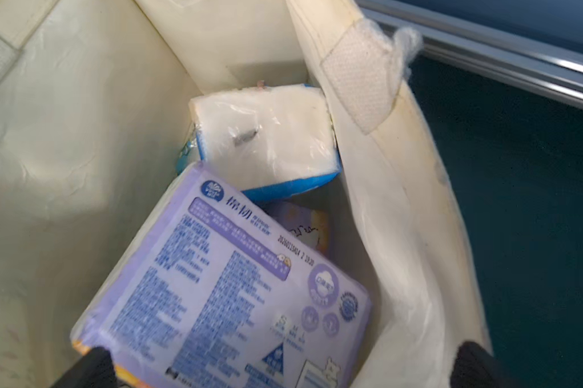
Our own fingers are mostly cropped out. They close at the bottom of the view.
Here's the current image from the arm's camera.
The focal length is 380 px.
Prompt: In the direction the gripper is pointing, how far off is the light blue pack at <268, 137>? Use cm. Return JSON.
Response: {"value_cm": 14.1}

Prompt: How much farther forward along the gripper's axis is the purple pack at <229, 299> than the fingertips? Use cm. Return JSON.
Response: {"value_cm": 6.3}

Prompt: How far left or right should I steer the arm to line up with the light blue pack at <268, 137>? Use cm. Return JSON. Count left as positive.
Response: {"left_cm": 0.8}

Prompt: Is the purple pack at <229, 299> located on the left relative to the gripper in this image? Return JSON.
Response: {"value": true}

